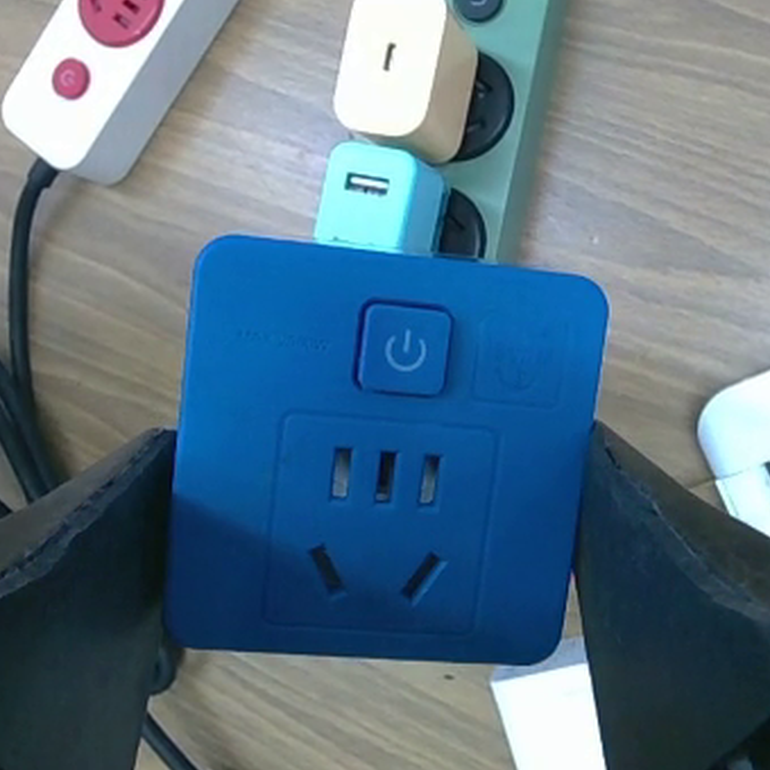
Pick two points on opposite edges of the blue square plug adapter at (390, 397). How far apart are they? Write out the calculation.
True size: about 5.7 cm
Edge pixels: (364, 655), (405, 253)
Size in the image = sqrt((405 - 364)^2 + (655 - 253)^2) = 404 px
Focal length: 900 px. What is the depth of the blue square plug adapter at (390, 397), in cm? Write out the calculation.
Depth = focal length * true size / size in the image = 900 * 5.7 / 404 = 12.7 cm
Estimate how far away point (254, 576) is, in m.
0.125
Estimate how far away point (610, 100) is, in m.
0.303
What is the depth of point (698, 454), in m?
0.292
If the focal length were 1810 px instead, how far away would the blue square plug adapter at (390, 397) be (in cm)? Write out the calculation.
Depth = focal length * true size / size in the image = 1810 * 5.7 / 404 = 25.5 cm
